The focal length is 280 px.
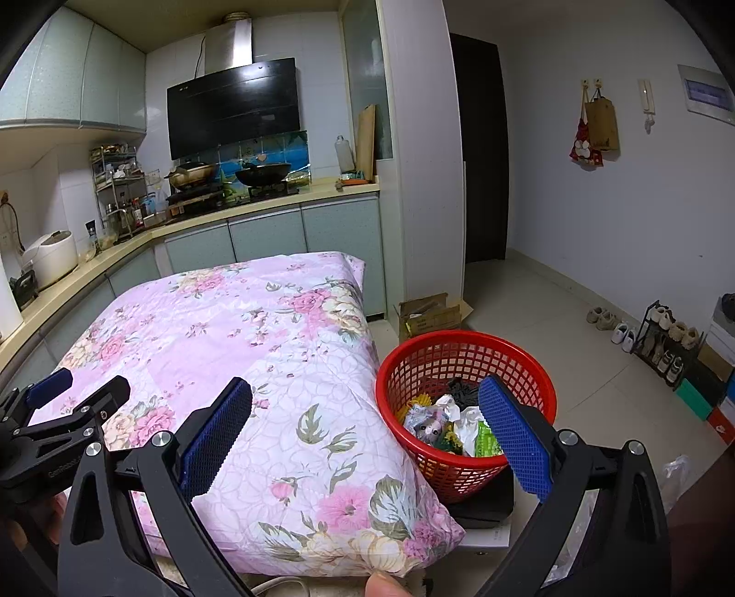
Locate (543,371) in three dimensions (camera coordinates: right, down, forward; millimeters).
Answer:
(214, 84, 284)

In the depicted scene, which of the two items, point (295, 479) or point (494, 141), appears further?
point (494, 141)

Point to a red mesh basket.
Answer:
(464, 368)

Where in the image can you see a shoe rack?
[666,340]

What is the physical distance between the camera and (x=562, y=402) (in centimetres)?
93.7

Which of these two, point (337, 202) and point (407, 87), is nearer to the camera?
point (407, 87)

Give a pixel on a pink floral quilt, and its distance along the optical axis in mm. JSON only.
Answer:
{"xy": [239, 349], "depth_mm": 356}

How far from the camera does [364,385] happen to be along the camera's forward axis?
0.284 meters

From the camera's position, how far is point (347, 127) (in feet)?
5.274

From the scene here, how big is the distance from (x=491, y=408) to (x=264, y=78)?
1.902 metres

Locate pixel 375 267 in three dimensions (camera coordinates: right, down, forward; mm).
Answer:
(50, -179, 1493)

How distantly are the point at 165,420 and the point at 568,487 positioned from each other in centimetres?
34.8

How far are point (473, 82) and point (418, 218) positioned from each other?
1605 millimetres

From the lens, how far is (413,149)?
1006mm

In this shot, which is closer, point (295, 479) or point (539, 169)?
point (295, 479)

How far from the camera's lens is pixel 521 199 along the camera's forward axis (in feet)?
6.644

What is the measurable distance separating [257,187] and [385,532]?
1597mm

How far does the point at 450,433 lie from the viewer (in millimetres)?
297

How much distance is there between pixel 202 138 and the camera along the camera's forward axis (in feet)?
4.272

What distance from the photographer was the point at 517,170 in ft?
6.390

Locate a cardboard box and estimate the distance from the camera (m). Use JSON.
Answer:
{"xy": [430, 315], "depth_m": 1.194}
